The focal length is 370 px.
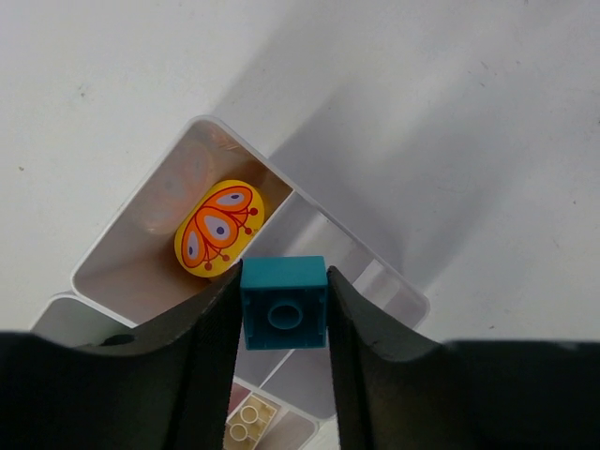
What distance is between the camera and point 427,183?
0.879 ft

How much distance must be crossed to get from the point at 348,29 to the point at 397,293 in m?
0.20

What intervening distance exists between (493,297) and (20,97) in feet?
1.32

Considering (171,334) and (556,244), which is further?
(556,244)

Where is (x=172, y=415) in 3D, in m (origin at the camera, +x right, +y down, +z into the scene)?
(-0.023, 0.035, 0.068)

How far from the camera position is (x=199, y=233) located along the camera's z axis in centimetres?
21.8

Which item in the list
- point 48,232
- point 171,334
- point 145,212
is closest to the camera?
point 171,334

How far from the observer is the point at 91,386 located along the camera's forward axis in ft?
0.15

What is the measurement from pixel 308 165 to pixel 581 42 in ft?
0.68

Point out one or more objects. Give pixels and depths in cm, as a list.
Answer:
- orange butterfly [219,228]: 21.6 cm
- teal lego [284,302]: 13.1 cm
- tan lego [247,421]: 26.8 cm

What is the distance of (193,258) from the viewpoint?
21.8 cm

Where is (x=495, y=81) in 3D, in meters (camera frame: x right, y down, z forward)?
(0.140, -0.104, 0.259)

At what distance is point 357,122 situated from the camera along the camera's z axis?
0.27 m

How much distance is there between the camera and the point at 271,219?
168mm

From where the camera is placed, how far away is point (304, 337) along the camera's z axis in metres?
0.14

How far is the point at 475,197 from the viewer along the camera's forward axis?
0.870 feet

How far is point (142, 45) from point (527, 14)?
0.929ft

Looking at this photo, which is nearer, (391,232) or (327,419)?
(327,419)
